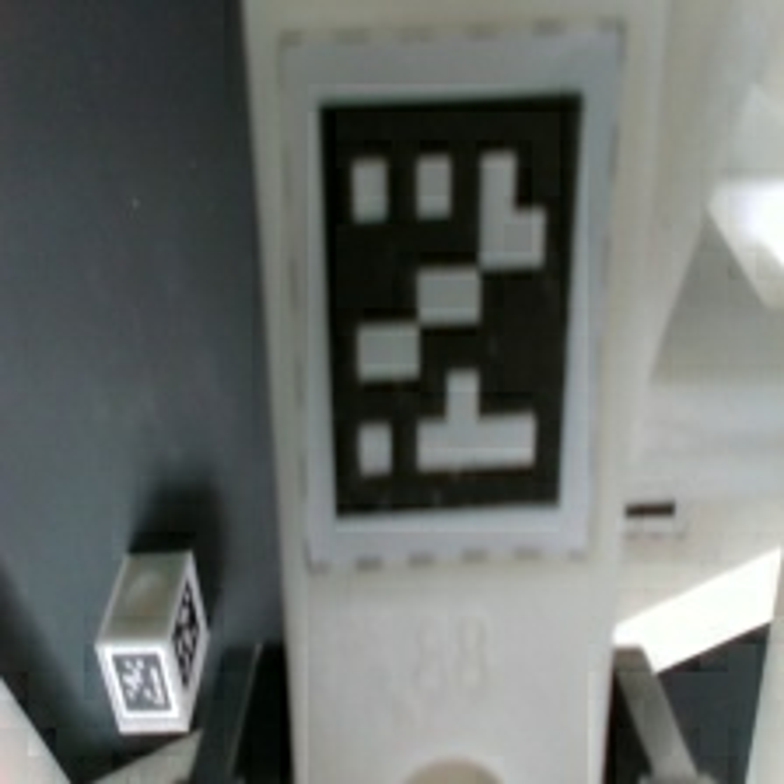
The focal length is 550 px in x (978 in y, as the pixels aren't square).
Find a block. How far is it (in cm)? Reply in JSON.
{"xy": [152, 645], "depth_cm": 22.4}
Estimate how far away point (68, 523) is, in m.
0.25
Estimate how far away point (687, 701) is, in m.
0.27
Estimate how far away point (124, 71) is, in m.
0.18
